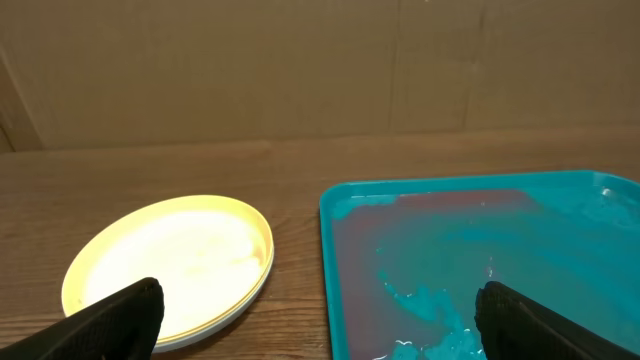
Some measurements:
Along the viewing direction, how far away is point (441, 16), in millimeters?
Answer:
532
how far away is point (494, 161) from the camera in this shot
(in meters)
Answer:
0.507
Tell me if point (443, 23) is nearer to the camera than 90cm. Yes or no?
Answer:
Yes
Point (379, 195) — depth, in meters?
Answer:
0.431
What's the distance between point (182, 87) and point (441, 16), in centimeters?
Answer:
45.5
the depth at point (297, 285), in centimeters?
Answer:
30.8
